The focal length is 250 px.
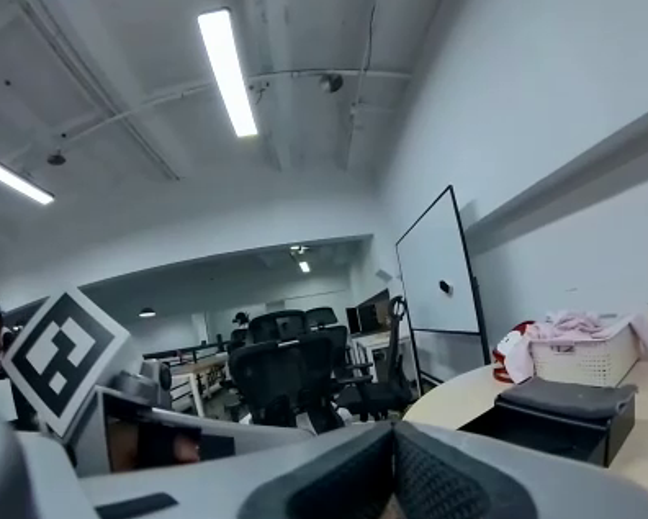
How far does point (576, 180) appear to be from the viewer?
679 mm

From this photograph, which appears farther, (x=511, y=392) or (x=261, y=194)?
(x=261, y=194)

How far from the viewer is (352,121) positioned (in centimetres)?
248.6

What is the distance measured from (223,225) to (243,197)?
44.6cm

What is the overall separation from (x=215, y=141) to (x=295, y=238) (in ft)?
5.232

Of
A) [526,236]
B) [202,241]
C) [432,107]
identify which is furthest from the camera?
[202,241]

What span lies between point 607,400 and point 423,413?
0.462 metres

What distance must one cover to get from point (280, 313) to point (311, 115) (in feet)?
8.006

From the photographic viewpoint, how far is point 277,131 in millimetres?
2824

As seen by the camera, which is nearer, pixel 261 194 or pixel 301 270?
pixel 261 194

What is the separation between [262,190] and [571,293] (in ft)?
11.357

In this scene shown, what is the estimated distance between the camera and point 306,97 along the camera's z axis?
2.450 metres

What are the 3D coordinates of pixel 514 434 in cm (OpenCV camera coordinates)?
(35.0, 33.3, 30.3)

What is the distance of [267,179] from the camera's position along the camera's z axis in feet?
11.413

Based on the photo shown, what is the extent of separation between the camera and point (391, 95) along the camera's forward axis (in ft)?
7.225

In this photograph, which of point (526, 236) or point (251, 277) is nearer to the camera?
point (526, 236)

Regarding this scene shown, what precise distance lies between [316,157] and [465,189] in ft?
8.469

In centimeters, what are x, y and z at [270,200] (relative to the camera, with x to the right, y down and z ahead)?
(-71.2, -78.0, 339.4)

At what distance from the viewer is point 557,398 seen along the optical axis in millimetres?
253

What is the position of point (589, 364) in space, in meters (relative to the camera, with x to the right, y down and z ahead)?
(0.583, 0.218, 0.313)

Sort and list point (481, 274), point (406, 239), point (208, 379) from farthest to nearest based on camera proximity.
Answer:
1. point (208, 379)
2. point (406, 239)
3. point (481, 274)

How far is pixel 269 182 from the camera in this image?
3.464m

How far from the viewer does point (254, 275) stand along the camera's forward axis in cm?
476.1
